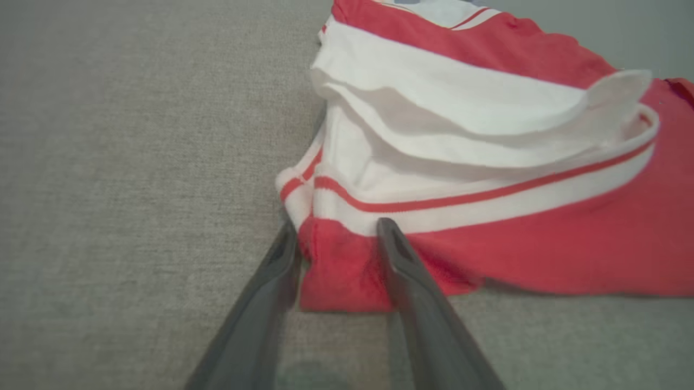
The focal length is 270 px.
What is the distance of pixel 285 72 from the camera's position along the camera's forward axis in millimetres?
156

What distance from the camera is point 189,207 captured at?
98 millimetres

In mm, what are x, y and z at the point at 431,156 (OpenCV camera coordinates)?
(40, -24, 126)

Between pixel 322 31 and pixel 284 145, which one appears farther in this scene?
pixel 322 31

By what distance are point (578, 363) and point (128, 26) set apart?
11.93 inches

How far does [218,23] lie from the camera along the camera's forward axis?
18.3 cm

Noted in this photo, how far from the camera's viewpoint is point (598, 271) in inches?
4.20

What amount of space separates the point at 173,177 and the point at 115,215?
0.077ft

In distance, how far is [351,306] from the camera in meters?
0.088

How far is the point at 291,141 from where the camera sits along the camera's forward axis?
0.124 metres

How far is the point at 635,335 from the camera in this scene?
10.5cm

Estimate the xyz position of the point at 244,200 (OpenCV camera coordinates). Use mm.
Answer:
(-41, -2, 103)

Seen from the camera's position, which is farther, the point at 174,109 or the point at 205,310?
the point at 174,109

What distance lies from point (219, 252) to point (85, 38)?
178 millimetres

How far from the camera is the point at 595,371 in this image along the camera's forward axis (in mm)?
94

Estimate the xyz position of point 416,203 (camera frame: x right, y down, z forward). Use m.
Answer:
(0.030, -0.001, 0.115)

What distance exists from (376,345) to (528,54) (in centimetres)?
26.5

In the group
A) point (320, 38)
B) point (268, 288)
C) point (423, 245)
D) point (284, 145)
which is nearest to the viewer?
point (268, 288)

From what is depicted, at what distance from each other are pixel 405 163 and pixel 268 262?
78 millimetres

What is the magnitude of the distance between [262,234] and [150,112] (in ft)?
0.282

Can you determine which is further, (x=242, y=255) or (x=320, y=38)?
(x=320, y=38)

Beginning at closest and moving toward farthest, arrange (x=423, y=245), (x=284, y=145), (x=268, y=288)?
(x=268, y=288), (x=423, y=245), (x=284, y=145)

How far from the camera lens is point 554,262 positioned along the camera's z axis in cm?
10.8
